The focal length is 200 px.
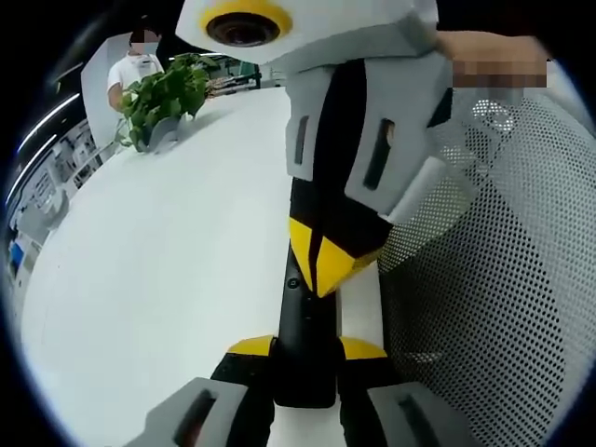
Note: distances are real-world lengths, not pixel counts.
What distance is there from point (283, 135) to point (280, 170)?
154mm

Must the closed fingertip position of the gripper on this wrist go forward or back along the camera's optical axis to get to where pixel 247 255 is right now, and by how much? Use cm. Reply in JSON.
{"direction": "forward", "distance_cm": 4.6}

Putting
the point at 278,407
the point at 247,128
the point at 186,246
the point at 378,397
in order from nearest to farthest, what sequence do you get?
the point at 378,397, the point at 278,407, the point at 186,246, the point at 247,128

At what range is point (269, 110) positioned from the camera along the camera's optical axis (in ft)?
1.770

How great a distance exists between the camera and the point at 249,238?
7.21 inches

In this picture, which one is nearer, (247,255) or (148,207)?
(247,255)

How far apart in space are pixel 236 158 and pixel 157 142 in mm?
306

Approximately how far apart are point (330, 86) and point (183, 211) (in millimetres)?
225

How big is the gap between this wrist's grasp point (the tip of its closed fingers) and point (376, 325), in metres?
0.053

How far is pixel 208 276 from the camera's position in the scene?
0.156m

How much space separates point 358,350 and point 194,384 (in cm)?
7.6

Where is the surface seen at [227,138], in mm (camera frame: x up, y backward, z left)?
(228, -372, 182)

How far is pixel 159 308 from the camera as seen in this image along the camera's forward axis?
0.430ft

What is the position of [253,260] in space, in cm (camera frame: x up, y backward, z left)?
(-1.8, -16.7, 4.8)

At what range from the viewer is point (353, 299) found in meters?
0.142

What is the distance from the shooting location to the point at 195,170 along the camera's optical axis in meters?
0.281

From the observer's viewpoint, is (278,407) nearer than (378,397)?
No

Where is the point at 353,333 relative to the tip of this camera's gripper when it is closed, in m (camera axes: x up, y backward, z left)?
(-0.015, 0.000, -0.034)

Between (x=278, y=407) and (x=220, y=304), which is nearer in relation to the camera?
(x=278, y=407)

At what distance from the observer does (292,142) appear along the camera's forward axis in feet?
0.307

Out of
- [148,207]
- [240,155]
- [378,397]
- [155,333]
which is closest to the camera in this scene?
[378,397]

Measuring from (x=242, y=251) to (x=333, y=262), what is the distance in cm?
11.0

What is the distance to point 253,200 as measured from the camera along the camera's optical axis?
22.0cm

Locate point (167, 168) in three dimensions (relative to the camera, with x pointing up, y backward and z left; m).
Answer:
(0.146, -0.304, 0.289)

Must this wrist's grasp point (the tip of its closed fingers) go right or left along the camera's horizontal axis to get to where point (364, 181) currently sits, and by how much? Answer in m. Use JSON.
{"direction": "right", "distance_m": 0.023}

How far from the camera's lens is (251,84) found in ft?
4.786

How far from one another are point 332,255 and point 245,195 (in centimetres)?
17.5
